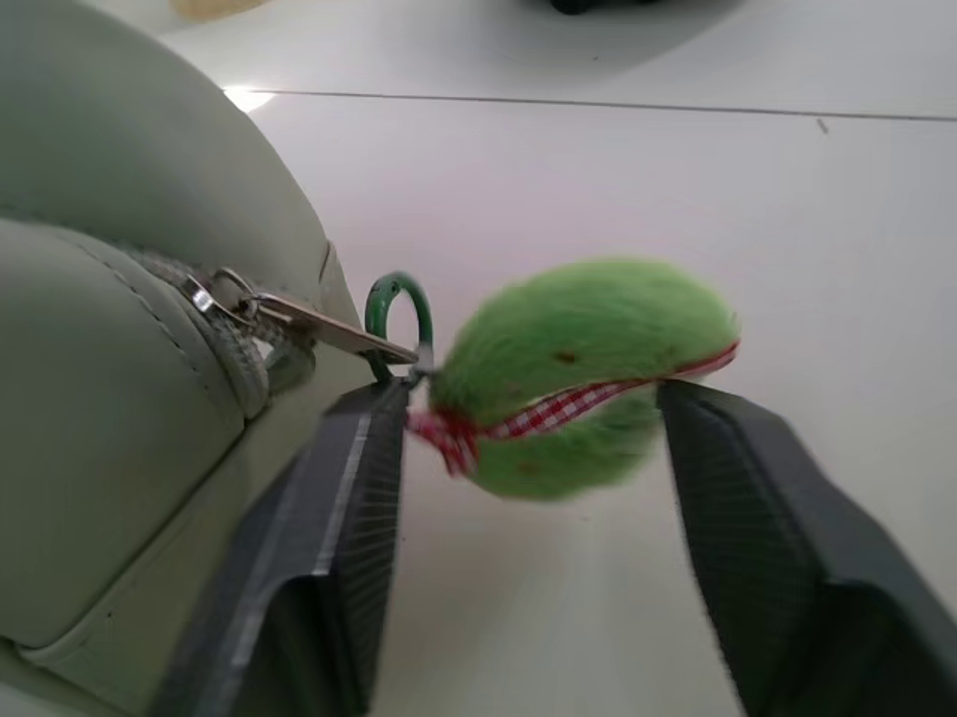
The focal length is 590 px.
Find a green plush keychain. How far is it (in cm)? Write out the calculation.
Pixel: (543, 414)
Endpoints: (474, 481), (667, 265)
Span in pixels = √((667 - 474)² + (481 - 265)²) = 290 px
Real span ≈ 5.1 cm
Distance = focal length · real span / span in pixels = 590 · 5.1 / 290 = 10.4 cm
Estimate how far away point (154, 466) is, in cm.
8.6
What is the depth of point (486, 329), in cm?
9.7
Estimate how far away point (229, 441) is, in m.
0.094
